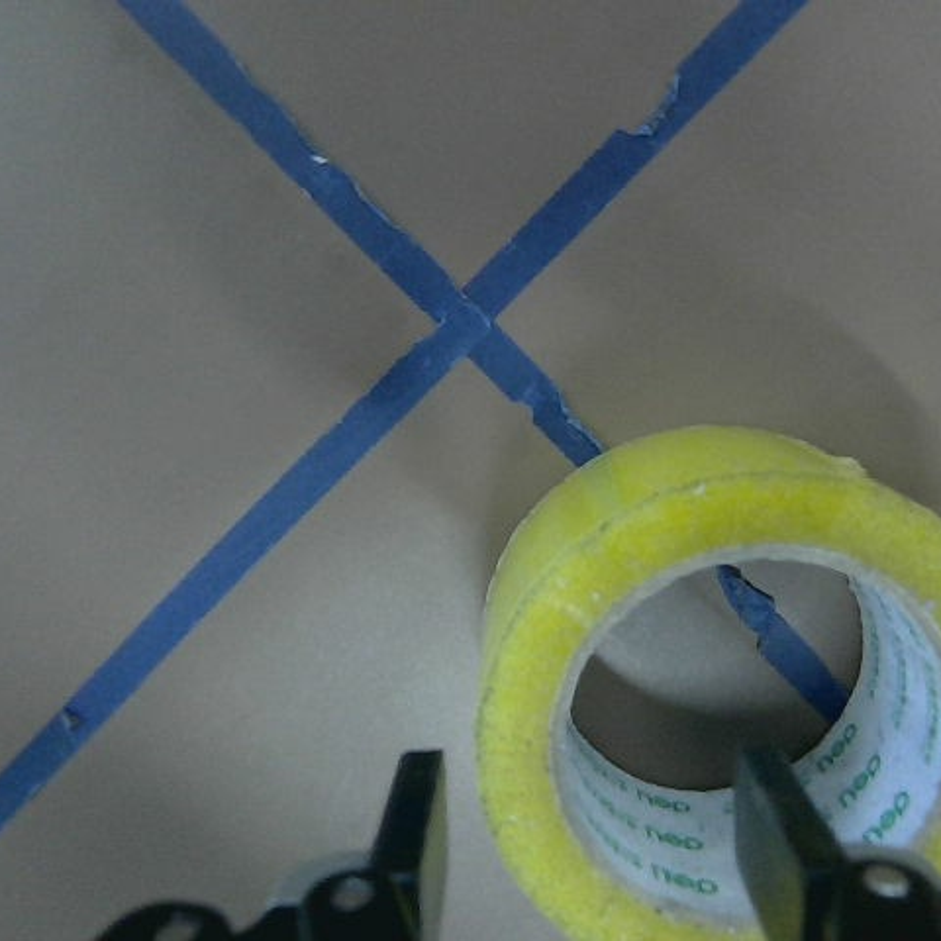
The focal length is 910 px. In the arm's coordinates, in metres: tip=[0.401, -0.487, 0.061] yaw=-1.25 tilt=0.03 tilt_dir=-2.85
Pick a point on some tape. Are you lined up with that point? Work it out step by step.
Tape: at (924, 765)
Spot straight below the gripper: (581, 744)
Gap right in the image ≈ 0.073 m
Gap up in the image ≈ -0.009 m
Image right, in the arm's axes = (cos(yaw), sin(yaw)) = (cos(-1.25), sin(-1.25)) = (0.315, -0.949)
Image up, in the arm's axes = (-sin(yaw), cos(yaw)) = (0.949, 0.315)
Move = gap right * image right + gap up * image up = 0.073 * (0.315, -0.949) + (-0.009) * (0.949, 0.315) = (0.014, -0.072) m
Goal = tip + move = (0.401, -0.487) + (0.014, -0.072) = (0.415, -0.559) m
Distance to move = sqrt(0.014^2 + (-0.072)^2) = 0.073 m
Lined up (within 0.02 m)? 0.073 >= 0.02, so no
